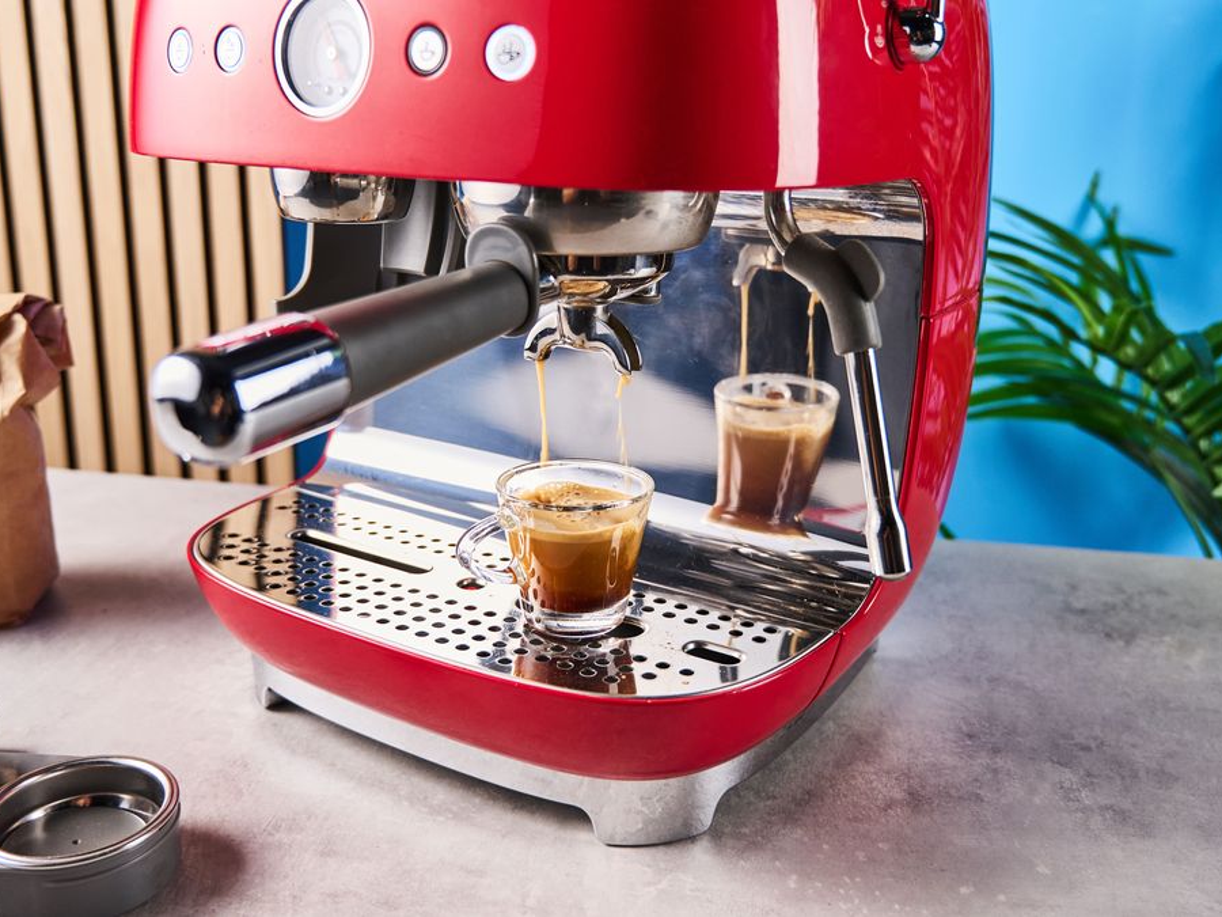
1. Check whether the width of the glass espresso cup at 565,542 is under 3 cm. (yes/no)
No
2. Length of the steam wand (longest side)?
13.4 cm
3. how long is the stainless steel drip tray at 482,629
25.0 cm
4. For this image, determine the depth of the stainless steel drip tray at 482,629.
64.9 cm
